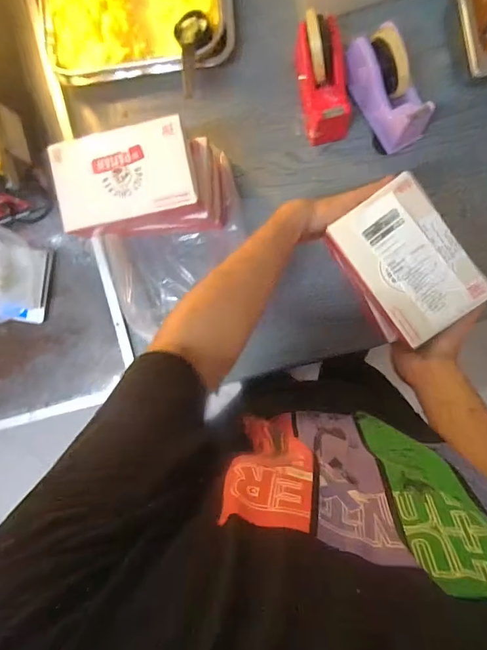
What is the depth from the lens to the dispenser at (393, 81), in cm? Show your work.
Edges: (359, 35), (412, 145)
Actual span across the view: about 17.8 cm
Span in pixels = sqrt((412 - 359)^2 + (145 - 35)^2) = 122 px
Focal length: about 400 px
Distance from the camera = focal length * actual span / span in pixels = 400 * 17.8 / 122 = 58.4 cm
